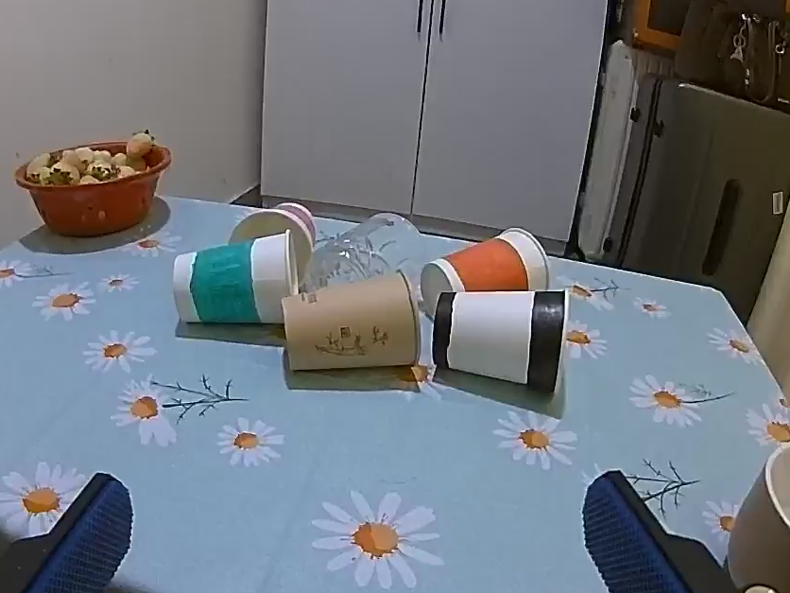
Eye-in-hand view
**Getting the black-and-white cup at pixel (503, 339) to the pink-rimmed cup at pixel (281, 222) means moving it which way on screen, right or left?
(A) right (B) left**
B

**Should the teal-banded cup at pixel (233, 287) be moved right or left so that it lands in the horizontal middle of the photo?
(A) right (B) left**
A

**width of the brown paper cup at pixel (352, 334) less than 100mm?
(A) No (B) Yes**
B

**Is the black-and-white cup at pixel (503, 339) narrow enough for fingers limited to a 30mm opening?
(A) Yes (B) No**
B

